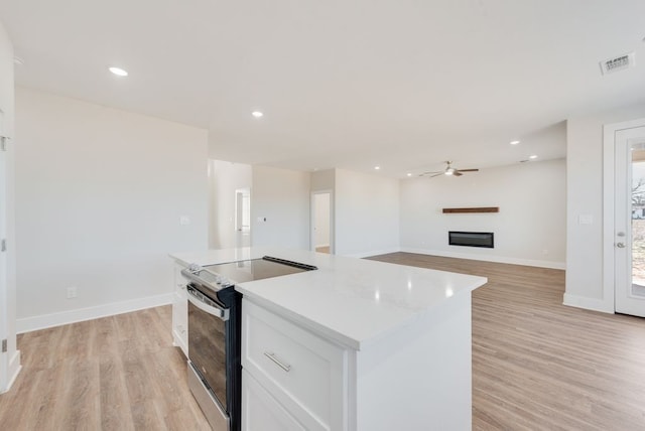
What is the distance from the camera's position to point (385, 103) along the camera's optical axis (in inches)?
121

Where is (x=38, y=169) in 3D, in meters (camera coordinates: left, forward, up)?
(2.96, 2.84, 0.48)

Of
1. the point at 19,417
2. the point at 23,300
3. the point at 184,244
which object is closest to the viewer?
the point at 19,417

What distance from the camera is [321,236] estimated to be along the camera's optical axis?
10.3 m

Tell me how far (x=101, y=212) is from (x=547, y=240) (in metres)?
8.39

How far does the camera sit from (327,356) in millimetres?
871

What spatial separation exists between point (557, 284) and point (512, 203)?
2605 mm

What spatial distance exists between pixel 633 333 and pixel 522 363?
1.59m

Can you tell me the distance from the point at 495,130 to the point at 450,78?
6.87ft

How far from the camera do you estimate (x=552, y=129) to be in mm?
4027

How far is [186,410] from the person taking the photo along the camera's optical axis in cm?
172

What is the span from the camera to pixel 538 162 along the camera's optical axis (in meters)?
6.37

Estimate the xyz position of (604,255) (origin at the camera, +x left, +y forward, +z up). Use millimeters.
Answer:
(-3470, 3348, -490)

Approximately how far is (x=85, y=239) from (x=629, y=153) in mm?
6406

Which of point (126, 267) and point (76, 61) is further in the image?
point (126, 267)

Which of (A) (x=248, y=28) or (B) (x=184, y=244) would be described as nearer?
(A) (x=248, y=28)

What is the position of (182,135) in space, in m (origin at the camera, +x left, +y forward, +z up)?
(1.94, 3.77, 1.11)

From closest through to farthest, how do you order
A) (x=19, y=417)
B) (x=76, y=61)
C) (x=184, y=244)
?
(x=19, y=417) → (x=76, y=61) → (x=184, y=244)

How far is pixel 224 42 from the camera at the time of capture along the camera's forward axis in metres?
2.02

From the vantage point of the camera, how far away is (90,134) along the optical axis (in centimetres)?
312

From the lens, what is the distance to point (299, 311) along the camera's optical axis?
0.96 metres

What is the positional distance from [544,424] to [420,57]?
8.60 ft

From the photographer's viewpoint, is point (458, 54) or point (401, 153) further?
point (401, 153)
